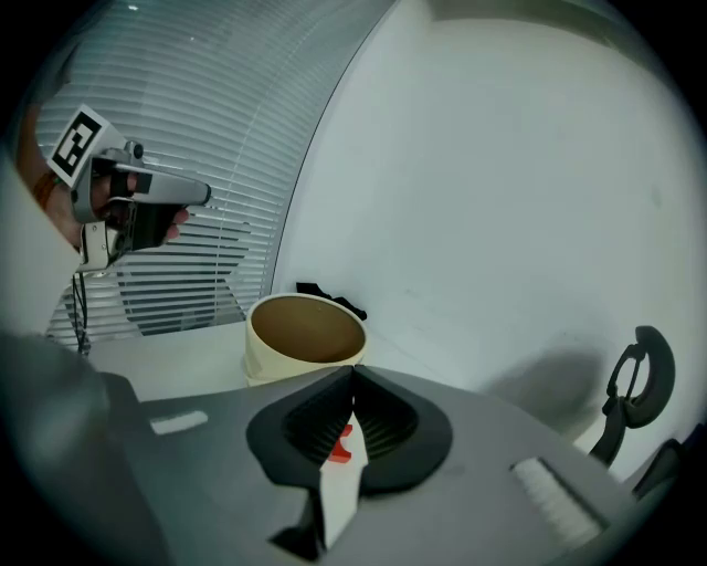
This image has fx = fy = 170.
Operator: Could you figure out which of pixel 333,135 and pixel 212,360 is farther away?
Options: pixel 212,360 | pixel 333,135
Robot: pixel 333,135
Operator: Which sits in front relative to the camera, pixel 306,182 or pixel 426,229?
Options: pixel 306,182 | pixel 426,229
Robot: pixel 306,182
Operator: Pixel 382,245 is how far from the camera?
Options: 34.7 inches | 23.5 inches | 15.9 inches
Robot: 23.5 inches
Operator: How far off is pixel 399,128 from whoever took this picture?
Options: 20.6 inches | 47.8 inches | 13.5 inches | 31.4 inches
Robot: 20.6 inches
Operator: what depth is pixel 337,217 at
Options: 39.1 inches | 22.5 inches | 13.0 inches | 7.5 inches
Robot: 22.5 inches
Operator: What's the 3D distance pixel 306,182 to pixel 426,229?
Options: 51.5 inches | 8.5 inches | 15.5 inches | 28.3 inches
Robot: 15.5 inches
